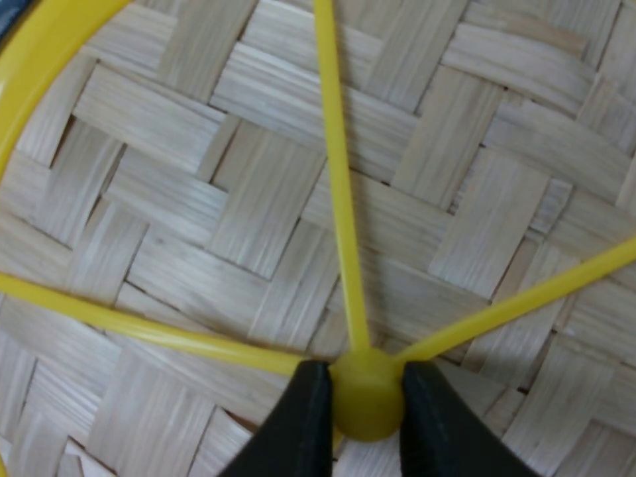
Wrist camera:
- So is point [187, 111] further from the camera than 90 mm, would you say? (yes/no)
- Yes.
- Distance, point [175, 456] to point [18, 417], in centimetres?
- It's about 4.0 cm.
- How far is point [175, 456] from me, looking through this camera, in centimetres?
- Estimated at 12.8 cm.
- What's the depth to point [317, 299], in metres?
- I'd estimate 0.122 m.
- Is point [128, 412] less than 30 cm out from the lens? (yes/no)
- Yes.
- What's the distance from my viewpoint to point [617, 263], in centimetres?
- It's roughly 10.9 cm from the lens.
